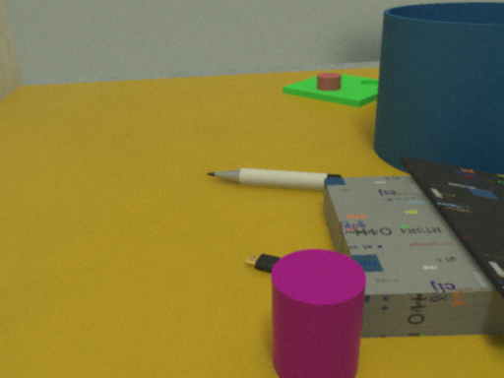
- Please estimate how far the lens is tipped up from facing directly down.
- 64 deg
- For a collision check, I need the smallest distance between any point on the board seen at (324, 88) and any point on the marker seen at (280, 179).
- 225 millimeters
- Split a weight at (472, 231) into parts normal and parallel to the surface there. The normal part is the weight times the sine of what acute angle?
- 77 deg
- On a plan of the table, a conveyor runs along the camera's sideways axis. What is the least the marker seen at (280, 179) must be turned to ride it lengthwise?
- 13 deg
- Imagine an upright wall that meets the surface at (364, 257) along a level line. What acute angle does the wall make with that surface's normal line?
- 0 deg
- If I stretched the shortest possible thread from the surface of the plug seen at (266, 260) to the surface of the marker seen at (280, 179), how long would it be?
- 97 millimeters
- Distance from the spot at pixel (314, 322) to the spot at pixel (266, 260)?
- 98 millimeters
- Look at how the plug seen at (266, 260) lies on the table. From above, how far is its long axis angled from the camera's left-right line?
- 24 deg
